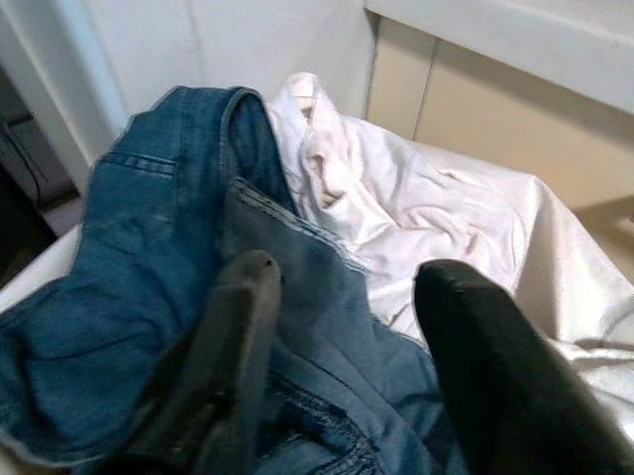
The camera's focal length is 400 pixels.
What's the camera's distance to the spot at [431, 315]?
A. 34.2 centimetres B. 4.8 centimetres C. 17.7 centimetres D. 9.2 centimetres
D. 9.2 centimetres
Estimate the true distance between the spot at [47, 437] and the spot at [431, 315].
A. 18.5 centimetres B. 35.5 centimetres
A. 18.5 centimetres
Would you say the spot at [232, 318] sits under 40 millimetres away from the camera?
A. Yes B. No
B. No
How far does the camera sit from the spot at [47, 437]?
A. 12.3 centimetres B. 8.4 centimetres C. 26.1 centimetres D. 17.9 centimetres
D. 17.9 centimetres
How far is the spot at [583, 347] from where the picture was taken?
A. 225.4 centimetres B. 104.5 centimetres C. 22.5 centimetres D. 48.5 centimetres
C. 22.5 centimetres
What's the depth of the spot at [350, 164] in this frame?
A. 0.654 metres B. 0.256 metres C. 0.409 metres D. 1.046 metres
B. 0.256 metres
